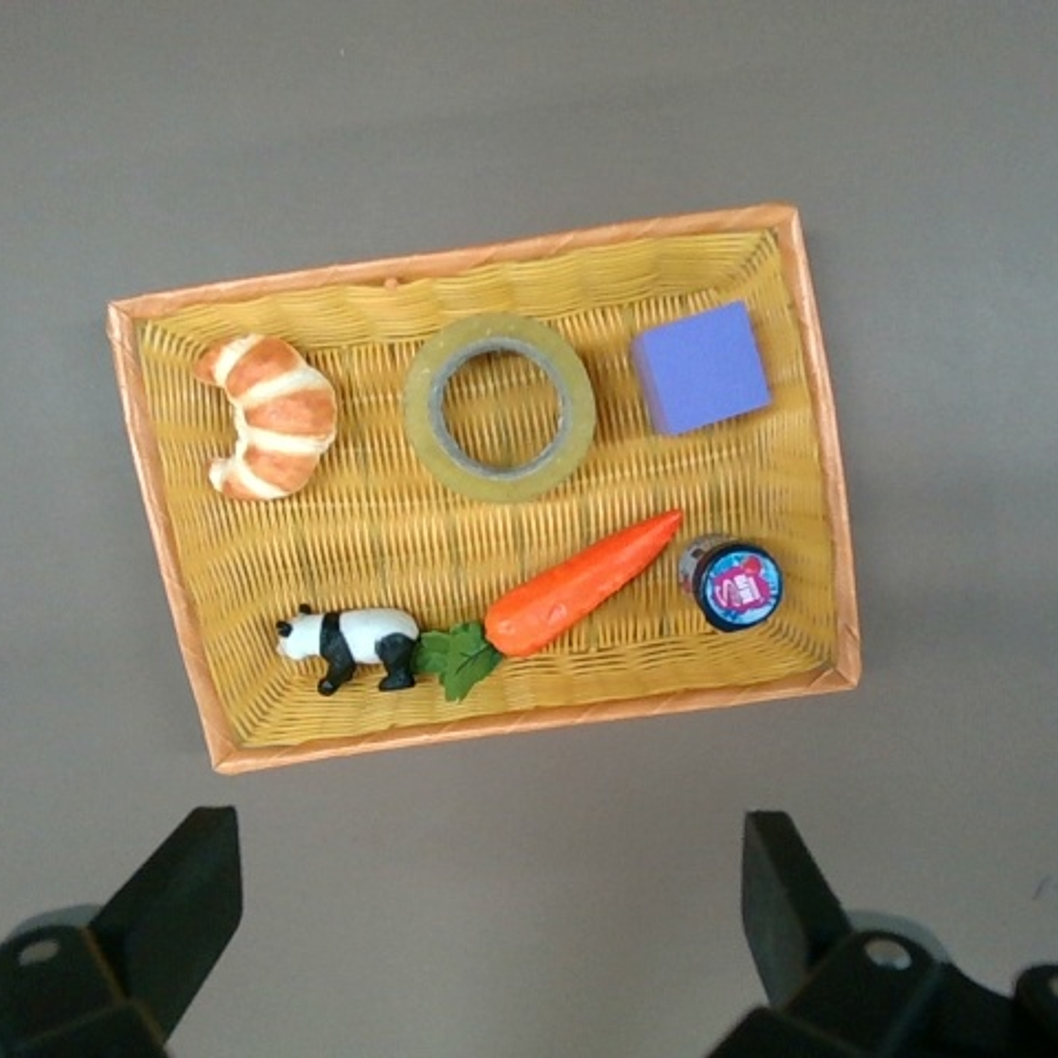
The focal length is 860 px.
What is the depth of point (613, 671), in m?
0.548
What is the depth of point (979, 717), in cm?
57.4
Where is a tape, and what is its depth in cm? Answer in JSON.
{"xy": [497, 331], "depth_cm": 49.2}
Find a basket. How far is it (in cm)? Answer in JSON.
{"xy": [373, 534], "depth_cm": 55.9}
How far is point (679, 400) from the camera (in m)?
0.485
